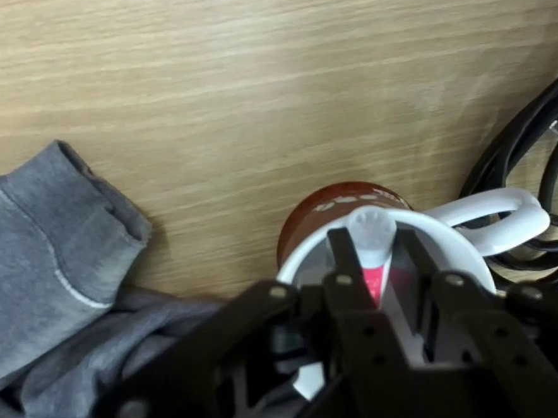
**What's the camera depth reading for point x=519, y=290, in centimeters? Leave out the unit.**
11.9

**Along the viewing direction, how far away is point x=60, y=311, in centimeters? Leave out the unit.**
23.6

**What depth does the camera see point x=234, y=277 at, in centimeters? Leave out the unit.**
28.2

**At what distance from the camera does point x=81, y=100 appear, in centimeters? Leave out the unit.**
26.2

